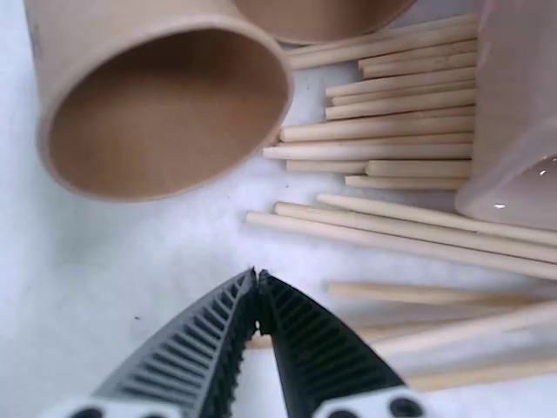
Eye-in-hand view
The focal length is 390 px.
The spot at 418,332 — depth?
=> approximately 14.8 cm
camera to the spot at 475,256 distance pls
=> approximately 15.1 cm
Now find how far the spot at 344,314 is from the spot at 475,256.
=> approximately 5.5 cm
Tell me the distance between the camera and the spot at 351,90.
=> approximately 16.8 cm
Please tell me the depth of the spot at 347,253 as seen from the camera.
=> approximately 16.1 cm
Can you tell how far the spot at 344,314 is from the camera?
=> approximately 15.7 cm
